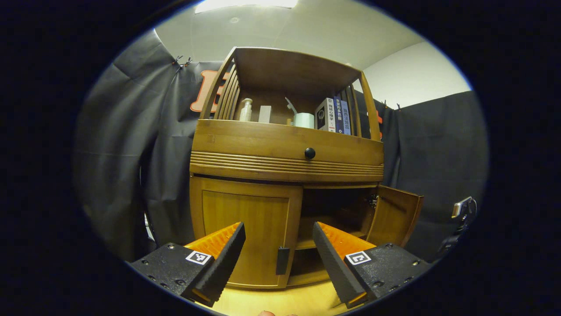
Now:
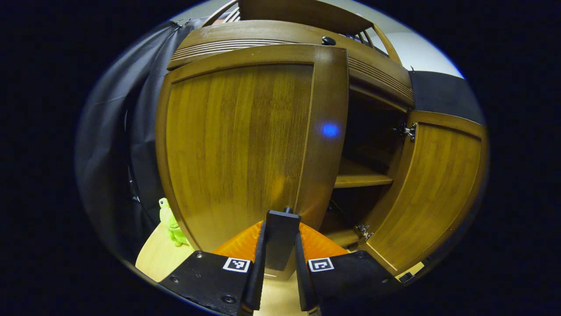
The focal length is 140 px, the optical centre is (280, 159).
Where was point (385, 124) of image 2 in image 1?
[360, 194]
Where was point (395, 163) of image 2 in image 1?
[367, 226]
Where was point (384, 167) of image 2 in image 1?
[359, 226]
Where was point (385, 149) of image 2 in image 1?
[359, 214]
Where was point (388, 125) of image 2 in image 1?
[362, 196]
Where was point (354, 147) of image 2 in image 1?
[337, 209]
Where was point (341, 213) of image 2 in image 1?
hidden
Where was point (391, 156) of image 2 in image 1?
[363, 220]
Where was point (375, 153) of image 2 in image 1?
[352, 216]
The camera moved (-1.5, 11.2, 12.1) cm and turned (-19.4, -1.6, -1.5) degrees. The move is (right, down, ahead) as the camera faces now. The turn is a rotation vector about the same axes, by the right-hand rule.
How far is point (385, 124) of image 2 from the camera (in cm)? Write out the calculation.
Match in image 1: (360, 194)
Lens distortion: too large to triangulate
Depth by eye: about 30.5 cm
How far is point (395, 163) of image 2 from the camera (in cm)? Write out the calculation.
Match in image 1: (367, 226)
Lens distortion: too large to triangulate
Depth by eye: about 27.3 cm
